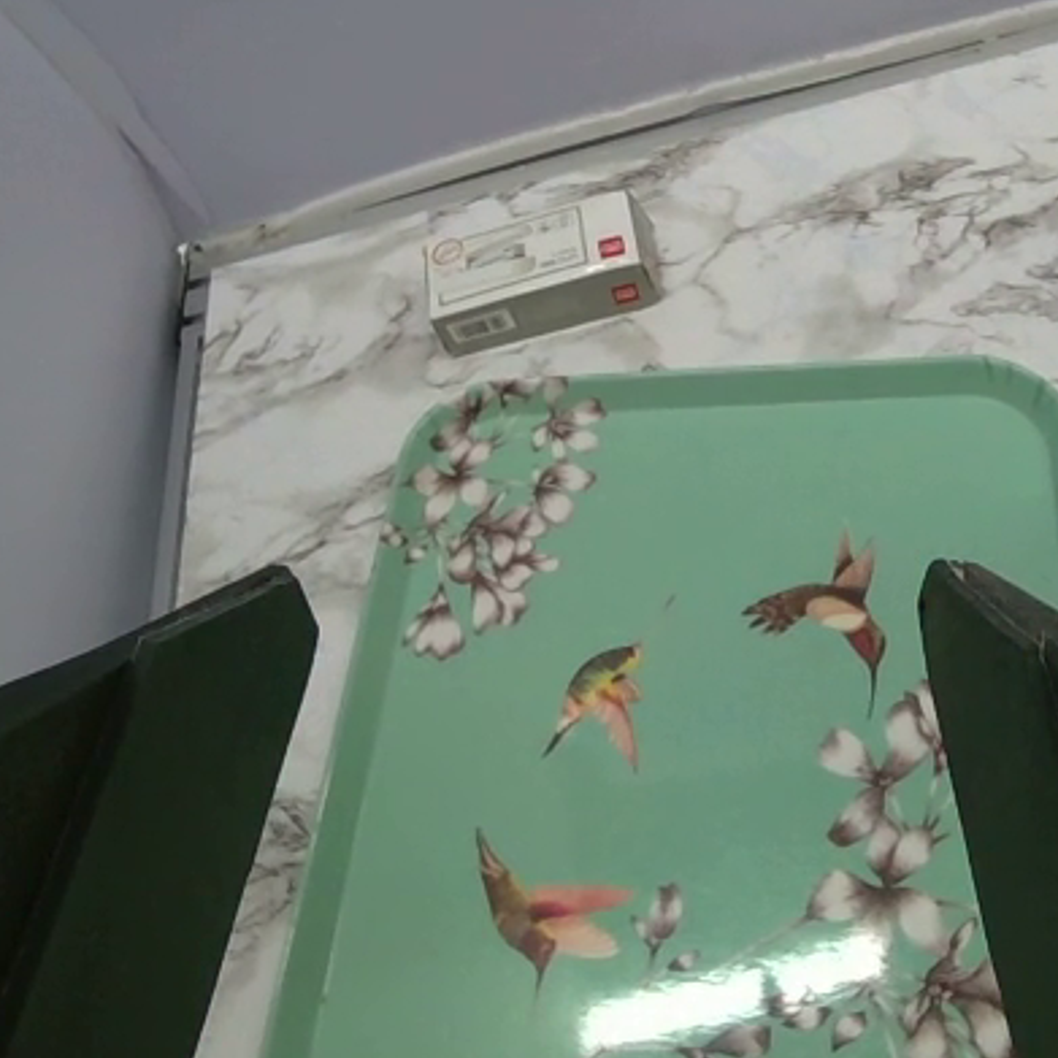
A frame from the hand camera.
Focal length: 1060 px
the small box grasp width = 57 mm
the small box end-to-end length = 116 mm
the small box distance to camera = 524 mm
